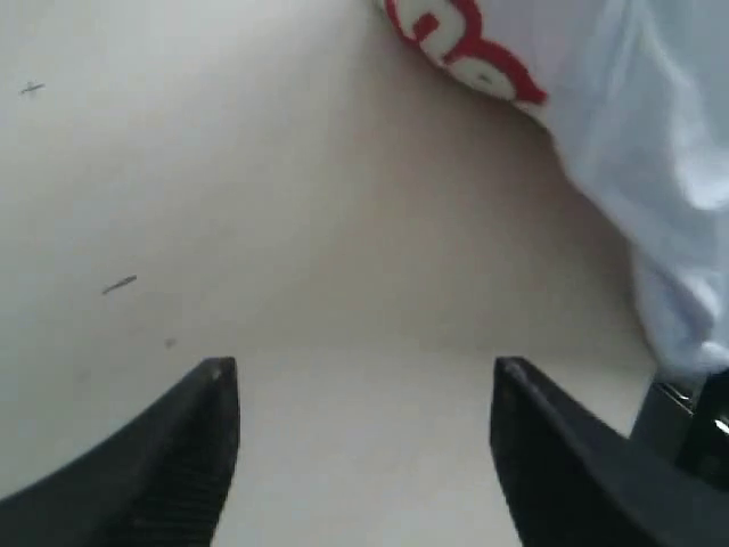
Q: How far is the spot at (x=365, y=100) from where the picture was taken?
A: 307 mm
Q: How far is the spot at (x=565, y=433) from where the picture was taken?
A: 85 mm
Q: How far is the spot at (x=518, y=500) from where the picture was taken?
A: 104 mm
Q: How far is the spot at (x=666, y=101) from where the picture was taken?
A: 211 mm
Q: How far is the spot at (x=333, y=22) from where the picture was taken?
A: 327 mm
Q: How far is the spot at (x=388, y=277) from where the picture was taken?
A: 262 mm
